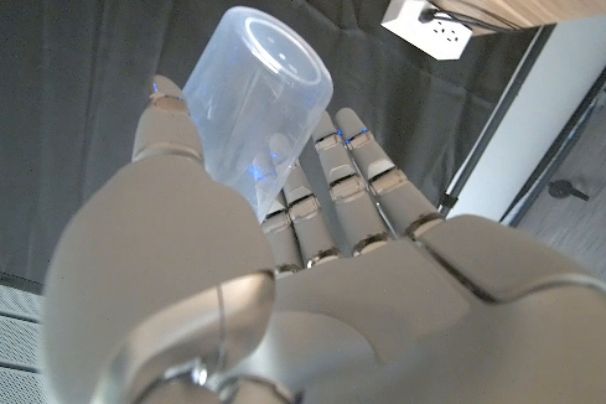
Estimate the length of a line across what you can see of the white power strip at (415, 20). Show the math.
Real size ≈ 15.4 cm
Edge pixels: (389, 4), (463, 49)
Size in the image = √((463 − 389)² + (49 − 4)²) = 87 px
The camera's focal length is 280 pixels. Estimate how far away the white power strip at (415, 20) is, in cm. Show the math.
Distance from the camera = focal length × real size / size in the image = 280 × 15.4 / 87 = 49.6 cm
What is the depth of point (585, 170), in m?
1.279
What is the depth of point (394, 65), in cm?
55.1
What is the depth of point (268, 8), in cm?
49.8
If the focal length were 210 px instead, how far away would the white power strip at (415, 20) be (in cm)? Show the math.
Distance from the camera = focal length × real size / size in the image = 210 × 15.4 / 87 = 37.2 cm
